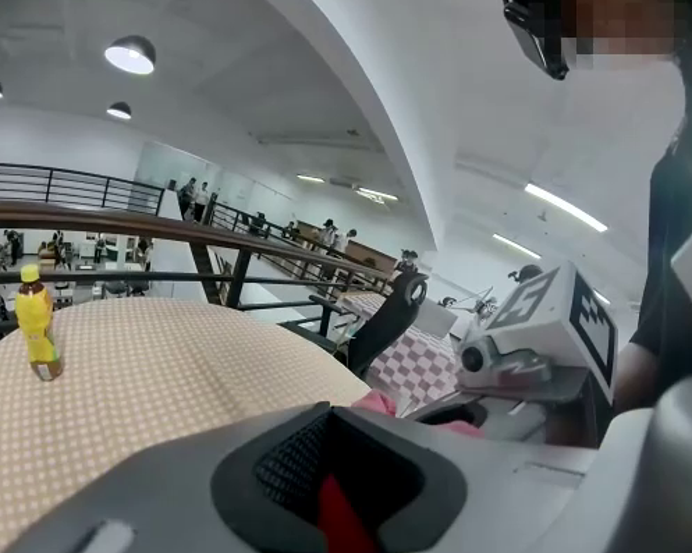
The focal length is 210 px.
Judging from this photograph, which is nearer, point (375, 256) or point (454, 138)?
point (454, 138)

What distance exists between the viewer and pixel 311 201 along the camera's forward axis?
9.274m

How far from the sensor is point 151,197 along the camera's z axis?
547.1 centimetres

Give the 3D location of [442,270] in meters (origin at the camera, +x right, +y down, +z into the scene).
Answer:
(3.724, -0.265, 7.841)

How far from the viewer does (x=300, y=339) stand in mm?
869

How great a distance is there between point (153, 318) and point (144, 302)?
0.379ft

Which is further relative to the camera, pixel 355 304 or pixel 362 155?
pixel 362 155

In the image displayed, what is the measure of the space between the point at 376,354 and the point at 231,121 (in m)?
8.714

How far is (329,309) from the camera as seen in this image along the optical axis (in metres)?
1.679

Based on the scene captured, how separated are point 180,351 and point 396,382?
1.722 m

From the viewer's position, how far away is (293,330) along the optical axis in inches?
39.50

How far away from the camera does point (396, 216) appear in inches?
329.21

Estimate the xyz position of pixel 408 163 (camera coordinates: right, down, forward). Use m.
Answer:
(0.824, -1.481, 2.577)

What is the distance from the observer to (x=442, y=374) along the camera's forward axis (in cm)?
155.2

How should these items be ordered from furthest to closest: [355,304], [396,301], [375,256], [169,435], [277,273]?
1. [375,256]
2. [277,273]
3. [355,304]
4. [396,301]
5. [169,435]

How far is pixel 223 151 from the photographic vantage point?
252.79 inches

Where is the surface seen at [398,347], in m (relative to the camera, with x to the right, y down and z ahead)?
(0.483, 0.630, 1.787)

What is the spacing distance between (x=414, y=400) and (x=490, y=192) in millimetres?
6161

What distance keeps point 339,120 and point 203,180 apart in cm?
573.3

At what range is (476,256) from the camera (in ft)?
24.385

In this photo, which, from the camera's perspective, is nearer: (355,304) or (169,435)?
(169,435)

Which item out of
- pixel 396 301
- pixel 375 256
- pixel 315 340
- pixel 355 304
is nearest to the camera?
pixel 315 340

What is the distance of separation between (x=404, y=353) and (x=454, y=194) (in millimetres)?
6603
